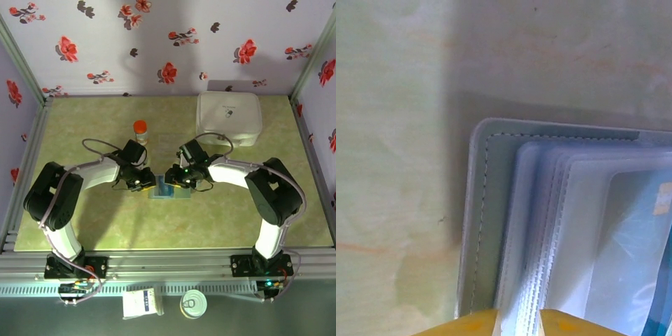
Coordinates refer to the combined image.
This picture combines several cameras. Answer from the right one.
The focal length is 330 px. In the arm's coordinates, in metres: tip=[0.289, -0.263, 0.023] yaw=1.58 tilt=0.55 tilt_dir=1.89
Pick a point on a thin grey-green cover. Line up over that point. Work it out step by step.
Thin grey-green cover: pixel (478, 210)
Spot straight below the gripper: (518, 305)
Offset right in the image ≈ -0.008 m
Offset up in the image ≈ 0.028 m
Image right, in the arm's axes = (cos(yaw), sin(yaw)) = (cos(1.58), sin(1.58)) = (-0.009, 1.000)
Image up, in the arm's axes = (-sin(yaw), cos(yaw)) = (-1.000, -0.009)
Move = offset right × image right + offset up × image up = -0.008 × (-0.009, 1.000) + 0.028 × (-1.000, -0.009) = (-0.028, -0.008) m
Goal = tip + move = (0.289, -0.263) + (-0.028, -0.008) = (0.261, -0.271) m
Distance to move = √((-0.028)² + (-0.008)²) = 0.029 m
Lined up to begin with (within 0.02 m)? 0.029 ≥ 0.02, so no
